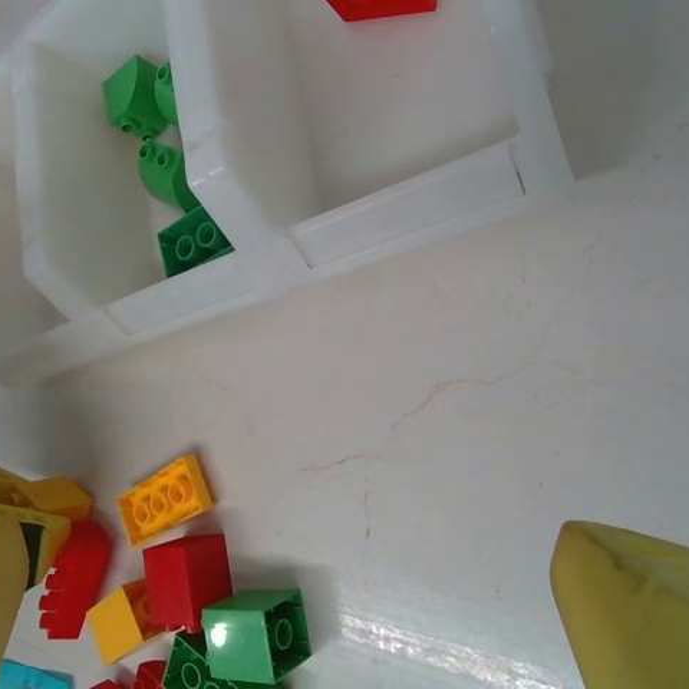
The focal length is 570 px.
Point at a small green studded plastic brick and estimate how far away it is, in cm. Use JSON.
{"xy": [257, 635], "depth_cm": 25.3}
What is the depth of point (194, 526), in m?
0.320
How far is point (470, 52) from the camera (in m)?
0.243
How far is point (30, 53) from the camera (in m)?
0.307
